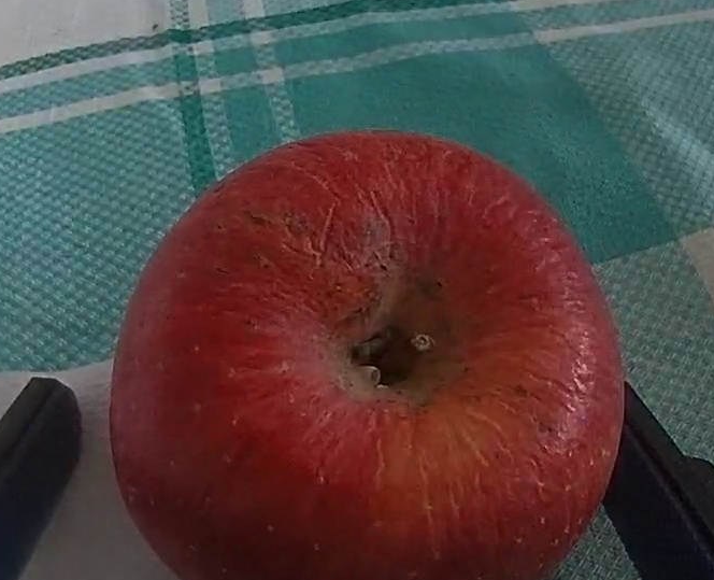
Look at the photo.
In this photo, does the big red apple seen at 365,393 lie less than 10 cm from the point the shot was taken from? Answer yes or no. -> yes
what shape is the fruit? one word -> Round
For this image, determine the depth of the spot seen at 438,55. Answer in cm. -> 16.9
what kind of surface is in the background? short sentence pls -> It's a green and white checked cloth.
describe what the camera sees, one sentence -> A red apple with slightly wrinkled skin sits between two dark gripper fingers, with a green and white checked cloth behind it.
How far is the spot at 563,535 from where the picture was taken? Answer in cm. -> 7.6
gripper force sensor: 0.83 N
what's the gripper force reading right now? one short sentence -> The gripper force reads 0.83 N.
